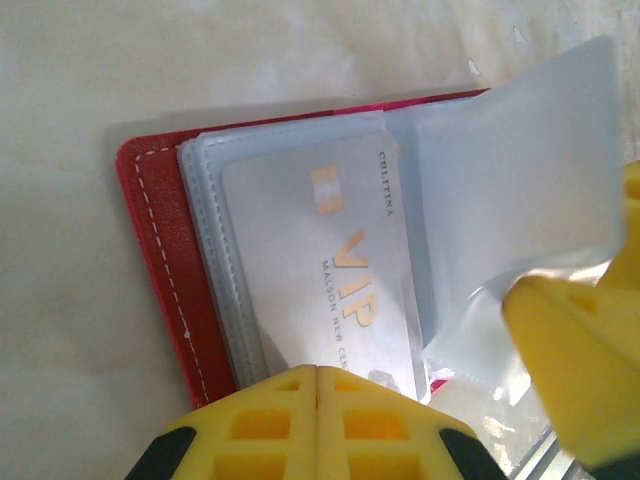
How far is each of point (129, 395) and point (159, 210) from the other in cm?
3.8

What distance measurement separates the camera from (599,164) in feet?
0.294

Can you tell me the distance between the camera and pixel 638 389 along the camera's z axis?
7.0 centimetres

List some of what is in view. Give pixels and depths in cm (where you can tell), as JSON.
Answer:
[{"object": "translucent sleeve page", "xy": [530, 170]}, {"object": "card holder", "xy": [161, 251], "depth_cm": 8.0}]

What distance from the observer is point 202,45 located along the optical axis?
8.9 cm

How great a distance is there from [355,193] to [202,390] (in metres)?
0.058

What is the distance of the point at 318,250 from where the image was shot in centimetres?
9.3

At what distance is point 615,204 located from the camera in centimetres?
9.0

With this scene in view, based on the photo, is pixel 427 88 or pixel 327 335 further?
pixel 427 88

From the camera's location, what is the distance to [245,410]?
0.071 metres

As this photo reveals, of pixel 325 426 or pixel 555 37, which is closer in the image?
pixel 325 426

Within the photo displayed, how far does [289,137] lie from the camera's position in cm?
8.7

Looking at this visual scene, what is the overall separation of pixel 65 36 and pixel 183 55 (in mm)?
23

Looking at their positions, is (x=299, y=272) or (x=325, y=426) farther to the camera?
(x=299, y=272)

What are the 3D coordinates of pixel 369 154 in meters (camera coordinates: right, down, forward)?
(0.015, -0.023, 0.102)

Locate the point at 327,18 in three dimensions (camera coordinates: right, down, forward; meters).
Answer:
(0.004, -0.065, 0.113)

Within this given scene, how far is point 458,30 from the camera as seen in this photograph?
0.158 metres

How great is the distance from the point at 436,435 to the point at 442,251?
0.233ft
